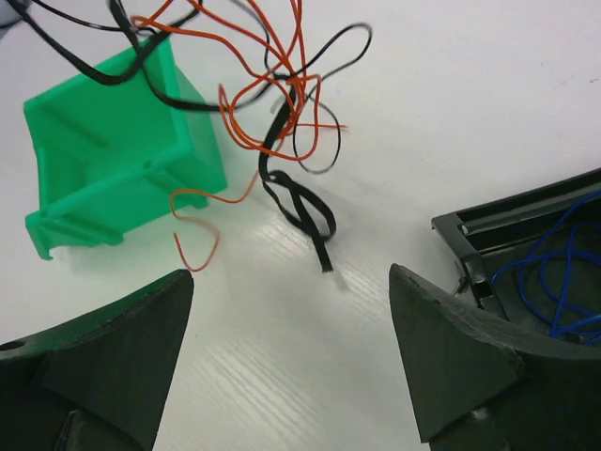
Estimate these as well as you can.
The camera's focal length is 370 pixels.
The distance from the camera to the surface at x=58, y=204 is 10 in.
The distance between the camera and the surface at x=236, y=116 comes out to 13 in.
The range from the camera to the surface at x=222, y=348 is 11 in.
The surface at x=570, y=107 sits 10 in from the camera.
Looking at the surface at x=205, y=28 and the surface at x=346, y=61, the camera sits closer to the surface at x=346, y=61.
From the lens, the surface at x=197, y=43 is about 15 in away.
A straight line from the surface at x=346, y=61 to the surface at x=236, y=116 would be 4 in long.
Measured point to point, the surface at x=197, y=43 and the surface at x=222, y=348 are 12 in apart.
